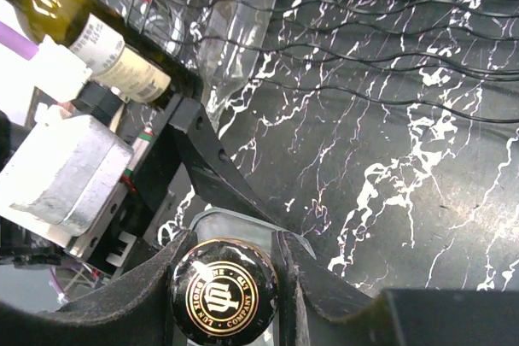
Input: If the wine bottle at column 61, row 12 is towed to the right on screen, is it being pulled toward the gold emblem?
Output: yes
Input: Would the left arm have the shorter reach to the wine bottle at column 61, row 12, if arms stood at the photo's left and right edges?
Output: yes
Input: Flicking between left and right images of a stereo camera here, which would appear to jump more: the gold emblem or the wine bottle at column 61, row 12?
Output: the gold emblem
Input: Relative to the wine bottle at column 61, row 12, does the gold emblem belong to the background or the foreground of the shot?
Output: the foreground
